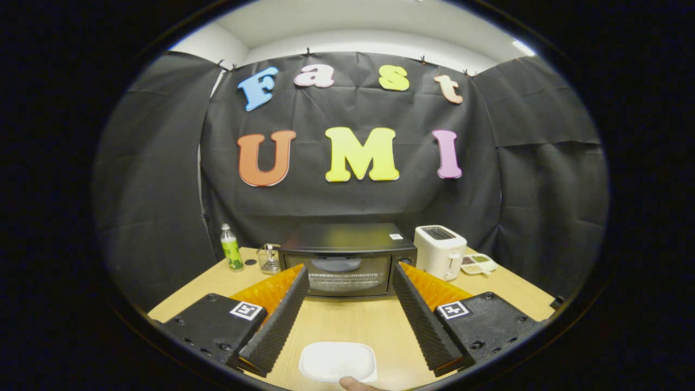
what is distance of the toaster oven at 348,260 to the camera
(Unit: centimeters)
37.0
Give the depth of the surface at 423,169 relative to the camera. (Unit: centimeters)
81.6
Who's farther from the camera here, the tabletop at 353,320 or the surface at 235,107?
surface at 235,107
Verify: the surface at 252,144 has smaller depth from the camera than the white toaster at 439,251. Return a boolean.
False
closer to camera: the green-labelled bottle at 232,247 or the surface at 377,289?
surface at 377,289
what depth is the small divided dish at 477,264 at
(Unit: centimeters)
51.1
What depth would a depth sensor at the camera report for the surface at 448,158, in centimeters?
81.8
